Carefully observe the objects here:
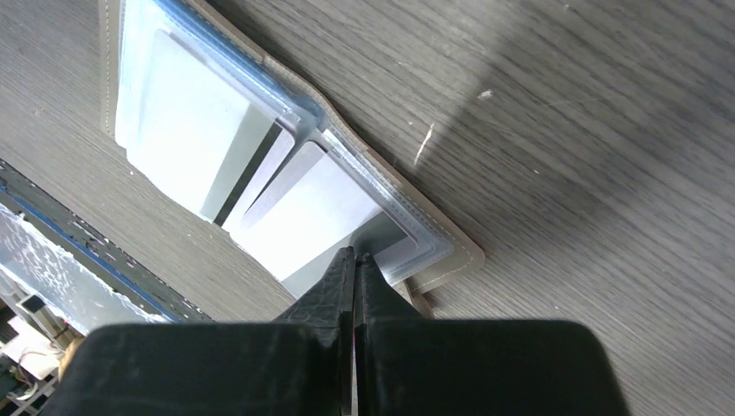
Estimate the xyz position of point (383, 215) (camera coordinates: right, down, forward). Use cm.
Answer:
(0.7, 0.1, 13.3)

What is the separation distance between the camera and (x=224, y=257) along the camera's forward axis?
234 millimetres

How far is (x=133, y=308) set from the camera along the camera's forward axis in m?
0.410

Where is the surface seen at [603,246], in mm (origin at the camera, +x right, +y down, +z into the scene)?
(71, 10, 109)

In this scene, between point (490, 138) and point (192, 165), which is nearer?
point (490, 138)

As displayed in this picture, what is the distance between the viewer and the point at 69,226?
1.140ft

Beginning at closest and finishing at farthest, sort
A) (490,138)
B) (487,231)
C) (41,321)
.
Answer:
(490,138) < (487,231) < (41,321)

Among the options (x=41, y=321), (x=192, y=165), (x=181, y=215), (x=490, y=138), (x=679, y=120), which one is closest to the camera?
(x=679, y=120)

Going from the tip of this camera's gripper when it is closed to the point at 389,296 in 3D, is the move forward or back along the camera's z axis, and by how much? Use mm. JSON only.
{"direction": "back", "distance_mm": 54}

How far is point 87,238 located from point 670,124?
420 millimetres

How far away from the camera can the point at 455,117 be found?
10.6 cm

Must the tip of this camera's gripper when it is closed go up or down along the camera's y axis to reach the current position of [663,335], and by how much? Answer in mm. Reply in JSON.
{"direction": "down", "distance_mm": 21}

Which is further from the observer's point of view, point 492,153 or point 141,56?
point 141,56

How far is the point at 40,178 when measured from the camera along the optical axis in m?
0.307

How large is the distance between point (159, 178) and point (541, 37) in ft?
0.544

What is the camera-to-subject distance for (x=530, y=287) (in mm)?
132

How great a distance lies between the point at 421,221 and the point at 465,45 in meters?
0.058

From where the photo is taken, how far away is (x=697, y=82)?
0.077 m

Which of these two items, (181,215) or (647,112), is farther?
(181,215)

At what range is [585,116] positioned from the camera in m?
0.091

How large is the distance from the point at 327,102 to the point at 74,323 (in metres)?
0.814

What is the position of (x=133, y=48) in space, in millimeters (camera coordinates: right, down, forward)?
(-80, -58, 130)

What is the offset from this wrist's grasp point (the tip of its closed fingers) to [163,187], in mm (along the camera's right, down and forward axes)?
(-93, -30, 30)

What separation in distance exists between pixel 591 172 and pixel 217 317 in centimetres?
29.5

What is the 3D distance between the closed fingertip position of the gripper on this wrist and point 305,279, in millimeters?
38

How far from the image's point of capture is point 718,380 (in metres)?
0.119

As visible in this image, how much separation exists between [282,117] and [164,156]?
7.2cm
